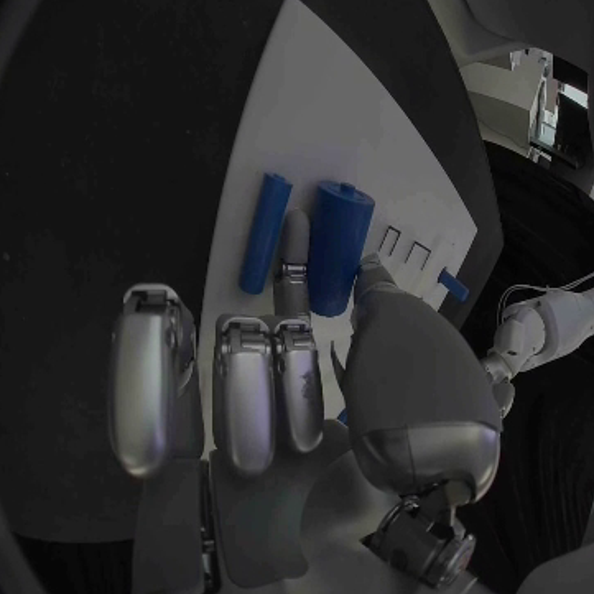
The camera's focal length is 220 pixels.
Camera-to-spot at pixel 423,262 range? No need to be exact. Spell it out. Answer: One hundred ninety-three millimetres
Compute the depth of the spot at pixel 267,143 in camera coordinates. No need to be exact. Spell it out. Answer: Ninety-seven millimetres
Estimate the depth separation of the spot at pixel 379,209 relative to the spot at pixel 359,142. No need to be exact. Spell it out. Answer: Thirty-four millimetres
what depth is the spot at pixel 499,180 at
No need to be exact. Spell it out. Answer: Nine hundred twenty millimetres
From the camera's point of view, is the spot at pixel 407,134 or the spot at pixel 341,107 farther away? Answer: The spot at pixel 407,134
How distant is the spot at pixel 267,143 from the spot at pixel 407,134? No need to be exact. Spell it out. Answer: One hundred ten millimetres
Estimate, in the real 3D scene, the distance from the spot at pixel 359,142 to the spot at pixel 499,180. No need to be exact. Spell it out. Answer: One thousand five hundred twenty-four millimetres
